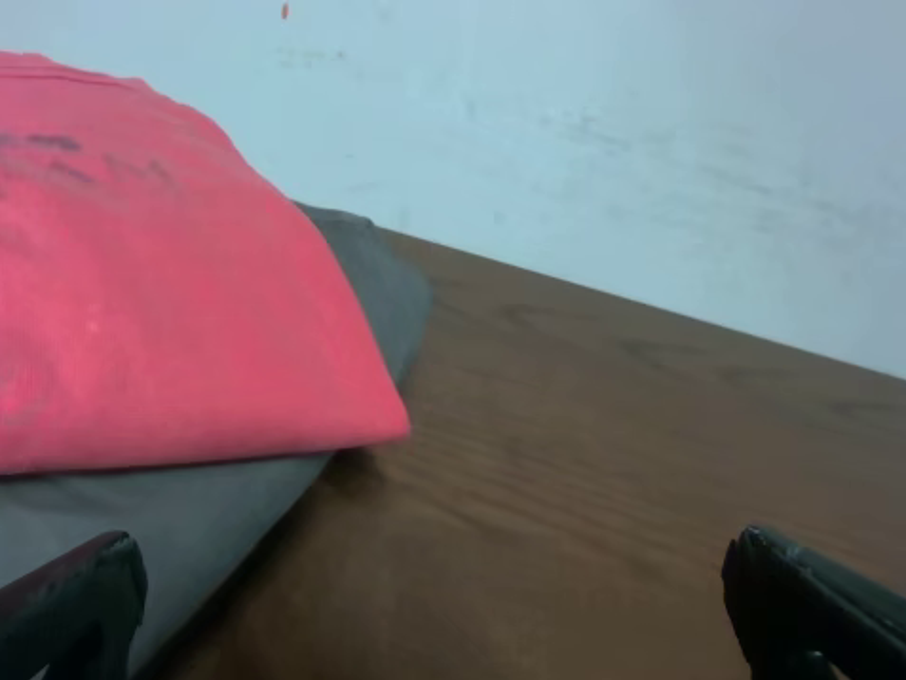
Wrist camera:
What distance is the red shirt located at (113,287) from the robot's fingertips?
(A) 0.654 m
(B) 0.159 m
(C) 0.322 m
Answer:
(B)
